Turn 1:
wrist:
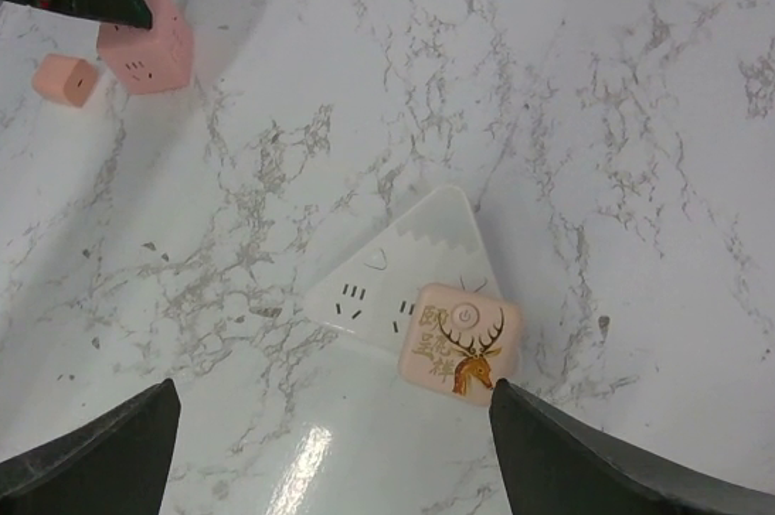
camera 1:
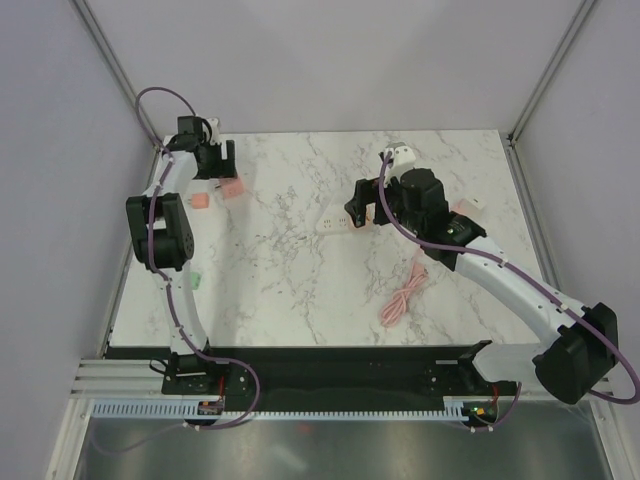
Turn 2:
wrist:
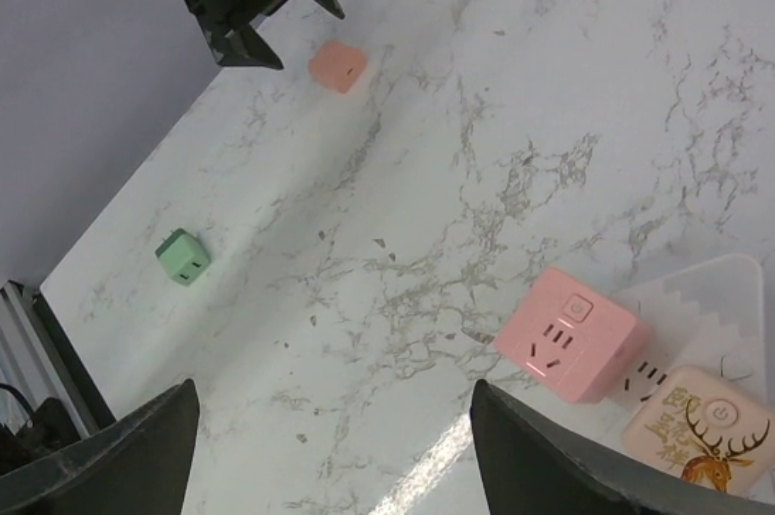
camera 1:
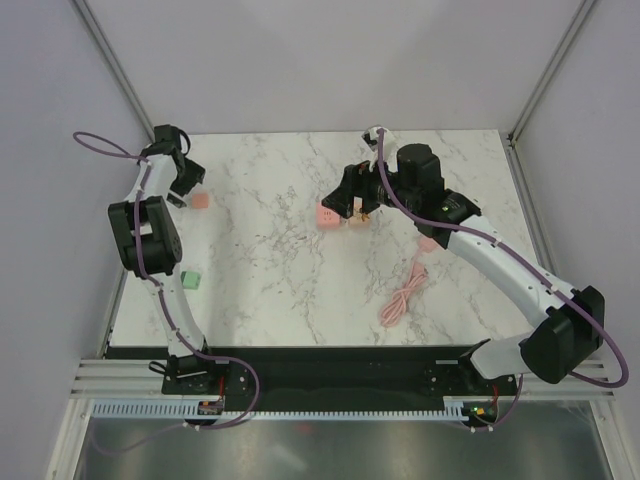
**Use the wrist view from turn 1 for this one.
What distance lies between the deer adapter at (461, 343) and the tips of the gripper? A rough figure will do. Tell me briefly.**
155 mm away.

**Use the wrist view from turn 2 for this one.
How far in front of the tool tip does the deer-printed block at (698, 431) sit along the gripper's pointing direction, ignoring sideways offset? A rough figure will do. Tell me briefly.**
50 mm forward.

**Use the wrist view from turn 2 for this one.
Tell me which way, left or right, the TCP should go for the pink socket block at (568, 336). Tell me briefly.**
Right, as far as I can tell.

